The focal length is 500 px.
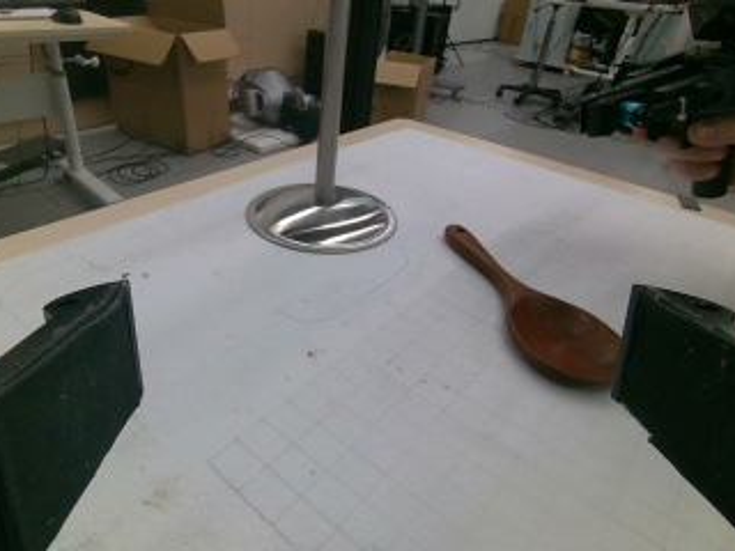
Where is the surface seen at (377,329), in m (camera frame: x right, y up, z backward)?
(0.007, -0.039, -0.362)

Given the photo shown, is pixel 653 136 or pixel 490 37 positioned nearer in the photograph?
pixel 653 136

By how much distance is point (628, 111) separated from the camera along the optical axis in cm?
35.1

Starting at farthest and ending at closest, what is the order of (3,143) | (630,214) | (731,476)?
(3,143)
(630,214)
(731,476)

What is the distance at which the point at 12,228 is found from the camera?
5.101 feet

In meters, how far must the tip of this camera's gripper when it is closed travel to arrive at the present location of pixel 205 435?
0.193

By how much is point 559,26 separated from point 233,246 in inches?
181.90

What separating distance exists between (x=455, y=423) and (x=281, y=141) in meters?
2.253

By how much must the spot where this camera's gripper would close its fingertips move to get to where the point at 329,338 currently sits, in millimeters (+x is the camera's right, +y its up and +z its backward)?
(-27, -36, -233)

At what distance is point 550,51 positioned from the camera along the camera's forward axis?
4.366 metres

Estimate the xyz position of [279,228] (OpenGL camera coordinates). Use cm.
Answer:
(-8.3, 4.4, -46.1)

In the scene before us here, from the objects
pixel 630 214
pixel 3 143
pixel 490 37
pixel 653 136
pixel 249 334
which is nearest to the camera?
pixel 249 334

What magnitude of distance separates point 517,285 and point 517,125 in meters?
3.040

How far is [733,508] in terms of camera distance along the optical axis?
0.238 ft

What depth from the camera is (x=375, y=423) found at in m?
0.289

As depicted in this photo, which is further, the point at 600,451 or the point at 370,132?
the point at 370,132

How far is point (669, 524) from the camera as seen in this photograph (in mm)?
260

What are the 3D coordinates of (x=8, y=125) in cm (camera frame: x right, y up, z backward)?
(-151.5, 63.5, -196.9)

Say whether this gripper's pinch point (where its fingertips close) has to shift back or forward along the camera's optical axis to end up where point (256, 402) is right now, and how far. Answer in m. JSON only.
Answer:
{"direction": "forward", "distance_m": 0.176}

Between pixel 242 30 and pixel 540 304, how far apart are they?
2.857 metres

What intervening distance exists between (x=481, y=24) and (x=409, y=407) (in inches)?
207.47

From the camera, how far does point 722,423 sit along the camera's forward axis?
0.074 metres

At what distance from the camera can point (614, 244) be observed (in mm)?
524

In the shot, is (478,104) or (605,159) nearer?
(605,159)

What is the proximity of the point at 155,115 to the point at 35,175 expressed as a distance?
0.568 meters

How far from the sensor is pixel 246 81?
8.207 feet

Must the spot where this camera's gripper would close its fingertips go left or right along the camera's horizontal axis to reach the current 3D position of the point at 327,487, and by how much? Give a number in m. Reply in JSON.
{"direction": "left", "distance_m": 0.021}
